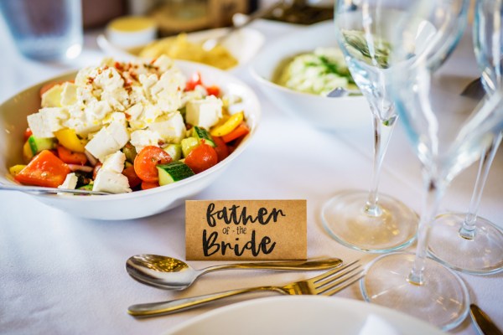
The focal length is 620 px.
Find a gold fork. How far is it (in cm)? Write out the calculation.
Position in the image: (297, 287)
Edges: (129, 312), (362, 275)
Size in pixels = √((362 − 129)² + (312 − 275)²) = 236 px
Actual size ≈ 18.2 cm
Distance from the camera = focal length × actual size / size in pixels = 620 × 18.2 / 236 = 47.8 cm
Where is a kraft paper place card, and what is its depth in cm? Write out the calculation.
Position in the image: (246, 229)
Edges: (185, 230), (306, 229)
Size in pixels = √((306 − 185)² + (230 − 229)²) = 121 px
Actual size ≈ 10.0 cm
Distance from the camera = focal length × actual size / size in pixels = 620 × 10.0 / 121 = 51.2 cm
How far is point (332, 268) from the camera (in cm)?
50.3
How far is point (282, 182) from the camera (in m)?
0.615
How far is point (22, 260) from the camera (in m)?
0.519
